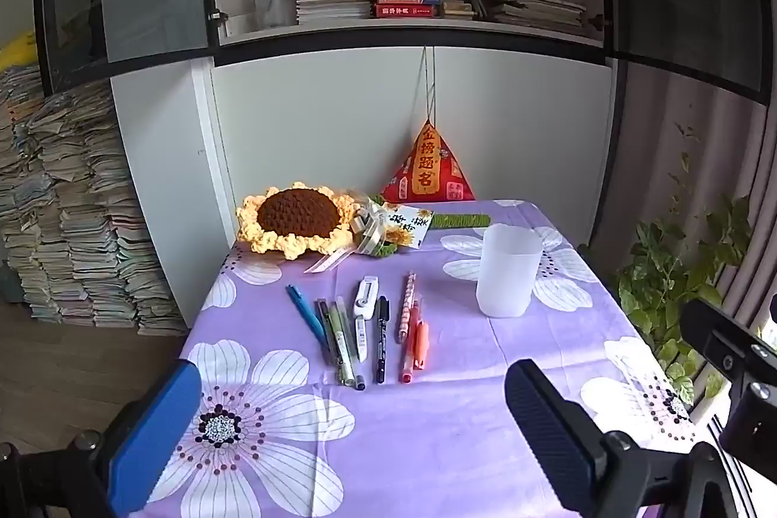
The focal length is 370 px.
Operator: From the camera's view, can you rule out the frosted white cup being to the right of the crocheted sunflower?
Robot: no
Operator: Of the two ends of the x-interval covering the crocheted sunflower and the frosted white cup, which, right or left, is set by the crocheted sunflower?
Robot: left
